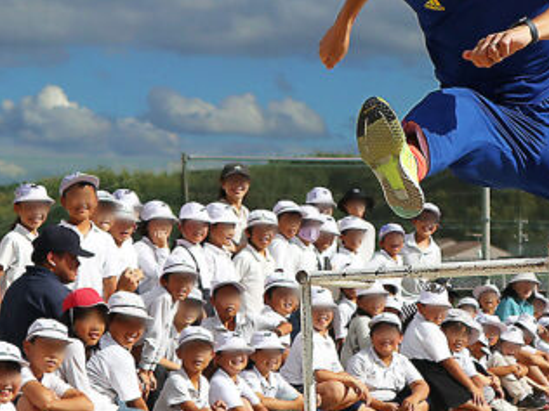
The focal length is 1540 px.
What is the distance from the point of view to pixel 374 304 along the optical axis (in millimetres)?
13532

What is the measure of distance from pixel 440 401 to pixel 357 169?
1500cm

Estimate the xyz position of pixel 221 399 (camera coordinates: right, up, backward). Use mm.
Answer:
(-374, -1390, -11061)

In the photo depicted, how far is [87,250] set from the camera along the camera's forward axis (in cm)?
1074

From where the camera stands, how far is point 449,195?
3253 centimetres

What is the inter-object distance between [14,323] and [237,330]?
2.61 meters

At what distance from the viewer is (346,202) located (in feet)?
50.5

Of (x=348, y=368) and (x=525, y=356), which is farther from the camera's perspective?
(x=525, y=356)

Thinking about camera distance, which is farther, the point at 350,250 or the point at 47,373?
the point at 350,250

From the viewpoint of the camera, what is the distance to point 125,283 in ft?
37.3

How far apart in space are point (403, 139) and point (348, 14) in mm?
1693

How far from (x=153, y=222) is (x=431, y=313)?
10.1 feet

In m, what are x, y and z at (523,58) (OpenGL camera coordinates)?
(1.04, 0.62, -6.41)

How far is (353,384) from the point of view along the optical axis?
12644mm

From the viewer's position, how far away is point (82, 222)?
11.0 metres

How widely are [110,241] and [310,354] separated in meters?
5.93

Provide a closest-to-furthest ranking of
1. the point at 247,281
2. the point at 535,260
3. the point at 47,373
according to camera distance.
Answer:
the point at 535,260
the point at 47,373
the point at 247,281

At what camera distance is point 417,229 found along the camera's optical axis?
622 inches

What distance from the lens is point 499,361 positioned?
16.0 metres

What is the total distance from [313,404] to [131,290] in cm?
591

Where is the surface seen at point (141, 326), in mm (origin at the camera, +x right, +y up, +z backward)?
(-881, -814, -10414)

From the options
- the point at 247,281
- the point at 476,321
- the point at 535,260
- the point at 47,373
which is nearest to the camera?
the point at 535,260

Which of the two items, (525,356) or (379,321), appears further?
(525,356)
